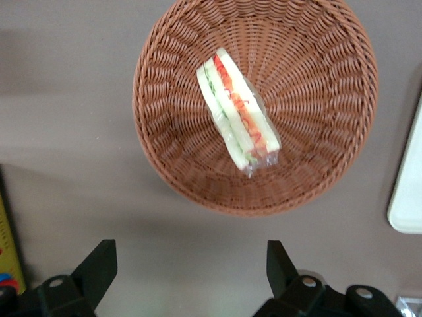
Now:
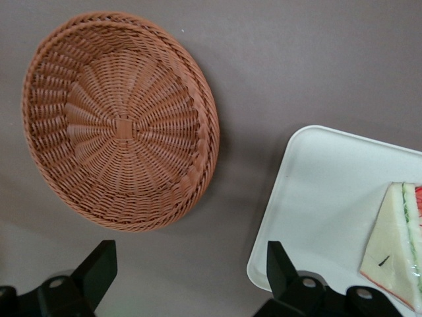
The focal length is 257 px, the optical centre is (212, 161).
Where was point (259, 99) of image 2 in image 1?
[390, 39]
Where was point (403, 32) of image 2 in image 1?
out of view
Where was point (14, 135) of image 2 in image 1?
[102, 149]
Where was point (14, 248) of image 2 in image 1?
[119, 272]
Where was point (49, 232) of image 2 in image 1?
[158, 244]
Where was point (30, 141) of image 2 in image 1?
[148, 147]
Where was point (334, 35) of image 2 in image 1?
out of view
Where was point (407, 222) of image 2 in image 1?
out of view
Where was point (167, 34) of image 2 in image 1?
out of view
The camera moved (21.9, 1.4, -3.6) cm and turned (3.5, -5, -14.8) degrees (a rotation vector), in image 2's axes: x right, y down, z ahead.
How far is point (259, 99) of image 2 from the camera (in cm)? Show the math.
Match in image 1: (390, 39)
Lens distortion: small
Corrected for the turn = (390, 39) rotated by (-3.5, 5, 14.8) degrees = (446, 104)
Disparity in x = 446 - 259 = 187 px
Pixels from centre = 446 - 212 = 234 px
Depth = (focal length * move right - pixels from centre * move ahead) / disparity = (257 * 21.9 - 234 * (-3.6)) / 187 = (5628.3 - (-842.4)) / 187 = 6470.7 / 187 = 34.6 cm
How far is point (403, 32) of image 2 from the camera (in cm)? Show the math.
Match in image 1: out of view, so can't triangulate
Depth ≈ 29.1 cm
